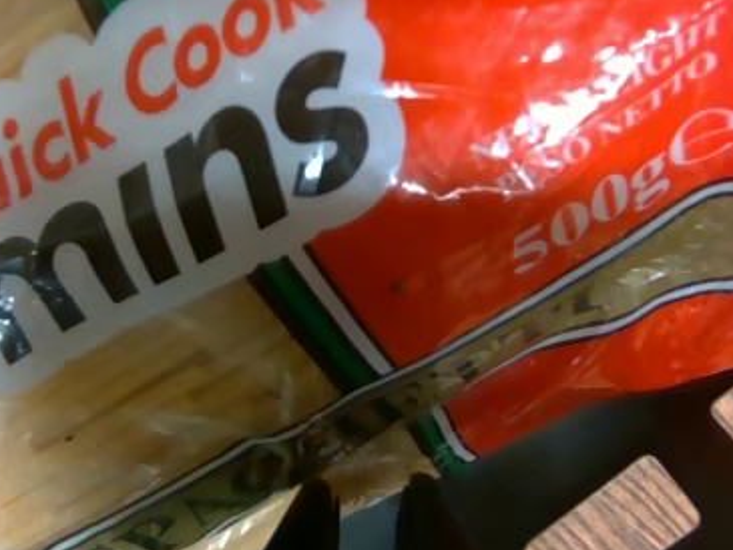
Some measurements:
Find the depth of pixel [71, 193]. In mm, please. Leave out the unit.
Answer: 63
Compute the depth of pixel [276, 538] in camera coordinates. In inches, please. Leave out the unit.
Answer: 2.9
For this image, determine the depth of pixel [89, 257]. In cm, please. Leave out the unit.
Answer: 6.5
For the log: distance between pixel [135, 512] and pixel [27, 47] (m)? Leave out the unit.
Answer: 0.055
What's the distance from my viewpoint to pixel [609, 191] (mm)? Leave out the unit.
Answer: 73
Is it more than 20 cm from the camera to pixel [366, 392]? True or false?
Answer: False.
